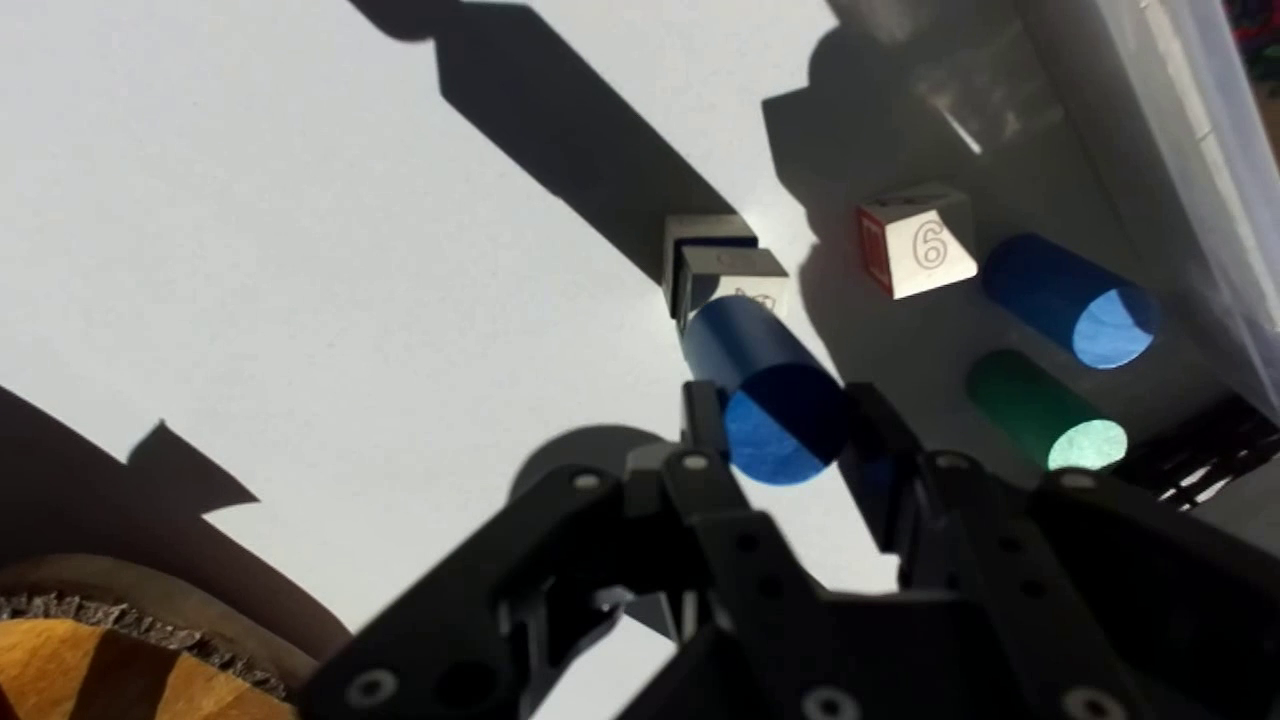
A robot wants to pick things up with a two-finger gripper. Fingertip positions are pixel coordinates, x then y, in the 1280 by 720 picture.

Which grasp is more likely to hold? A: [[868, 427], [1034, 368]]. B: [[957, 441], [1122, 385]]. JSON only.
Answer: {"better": "B", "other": "finger_hits_object"}

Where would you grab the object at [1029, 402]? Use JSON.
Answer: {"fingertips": [[968, 416], [1111, 391]]}

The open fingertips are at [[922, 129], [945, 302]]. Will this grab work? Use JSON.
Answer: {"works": false, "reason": "blocked"}

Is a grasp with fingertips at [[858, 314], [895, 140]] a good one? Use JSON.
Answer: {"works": true}

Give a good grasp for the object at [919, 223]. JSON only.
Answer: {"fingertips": [[835, 253], [976, 206]]}

